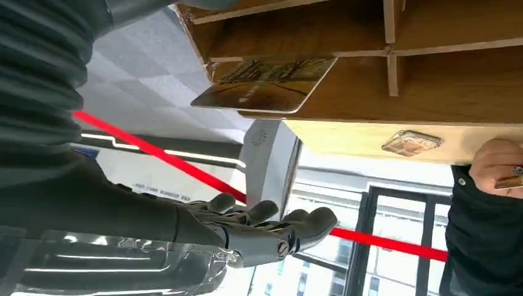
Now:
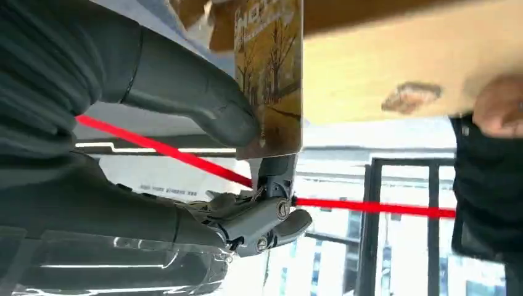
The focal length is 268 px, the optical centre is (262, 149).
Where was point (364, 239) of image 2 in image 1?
[353, 267]
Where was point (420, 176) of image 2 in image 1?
[416, 210]
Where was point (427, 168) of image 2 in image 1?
[423, 204]
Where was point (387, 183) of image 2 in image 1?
[382, 212]
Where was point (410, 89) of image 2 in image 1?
[411, 136]
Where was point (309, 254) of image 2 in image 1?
[296, 274]
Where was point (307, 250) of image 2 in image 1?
[294, 270]
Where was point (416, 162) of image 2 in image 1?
[413, 197]
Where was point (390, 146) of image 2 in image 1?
[389, 176]
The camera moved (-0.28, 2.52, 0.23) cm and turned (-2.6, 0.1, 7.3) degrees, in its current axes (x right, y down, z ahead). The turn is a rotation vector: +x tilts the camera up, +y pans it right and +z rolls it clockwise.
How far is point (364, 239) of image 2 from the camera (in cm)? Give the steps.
Same point in image 1: (353, 267)
Lens distortion: small
Corrected for the turn = (353, 267) rotated by (2.6, -0.1, -7.3) degrees = (364, 241)
Parallax in y = 241 - 239 = 2 px, too small to triangulate
Depth by eye ~ 339.4 cm
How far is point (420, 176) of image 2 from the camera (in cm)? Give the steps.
Same point in image 1: (416, 210)
Lens distortion: small
Corrected for the turn = (416, 210) rotated by (2.6, -0.1, -7.3) degrees = (420, 178)
Parallax in y = 178 - 176 = 2 px, too small to triangulate
Depth by eye ~ 337.6 cm
